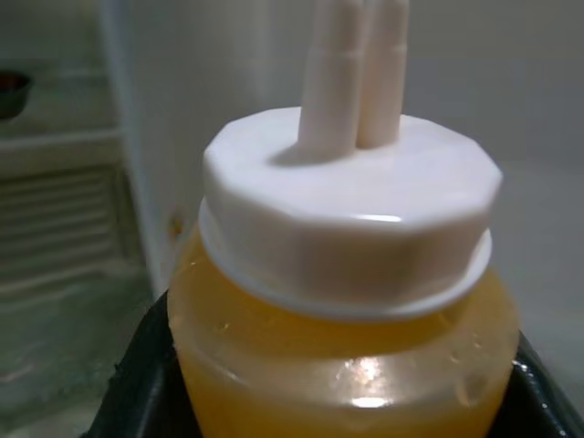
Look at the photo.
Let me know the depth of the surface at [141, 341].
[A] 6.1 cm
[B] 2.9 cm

[A]

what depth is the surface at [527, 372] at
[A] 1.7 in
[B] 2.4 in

[B]

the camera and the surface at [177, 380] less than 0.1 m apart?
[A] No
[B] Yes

[B]

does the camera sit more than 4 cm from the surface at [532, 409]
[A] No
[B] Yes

[B]

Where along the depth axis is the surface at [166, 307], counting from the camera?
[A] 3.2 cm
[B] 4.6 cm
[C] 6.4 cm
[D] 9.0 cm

[C]

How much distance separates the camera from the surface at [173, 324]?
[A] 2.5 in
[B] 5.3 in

[A]

